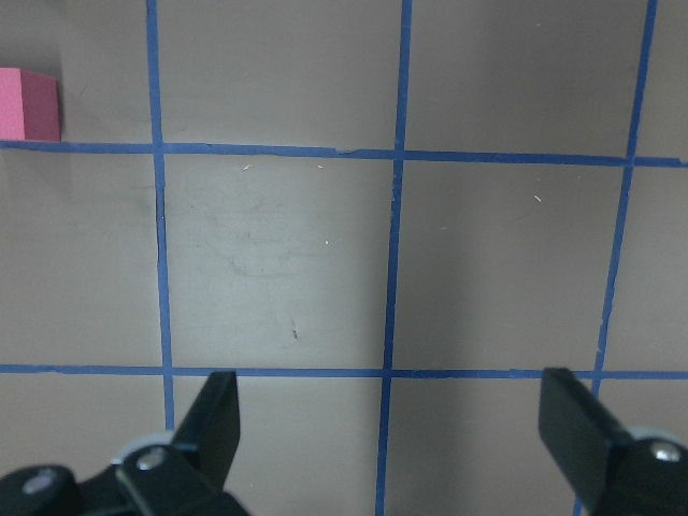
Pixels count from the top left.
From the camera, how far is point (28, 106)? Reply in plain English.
Point (28, 106) sits 43.8 cm from the camera.
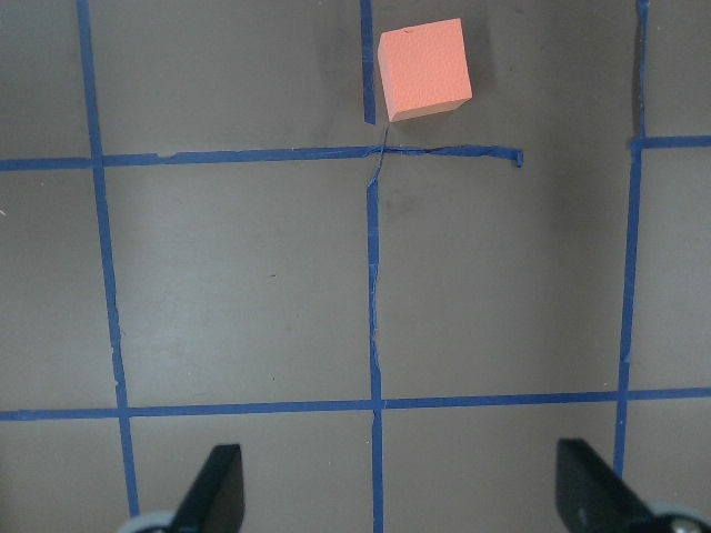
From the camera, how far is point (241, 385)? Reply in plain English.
Point (241, 385) sits 49.1 cm from the camera.
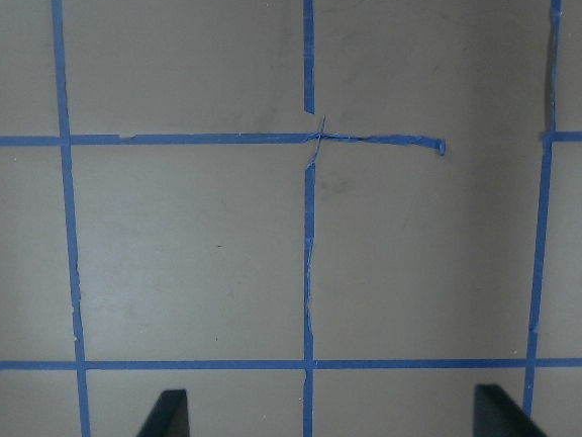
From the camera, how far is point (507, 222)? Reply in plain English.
Point (507, 222) sits 47.3 cm from the camera.
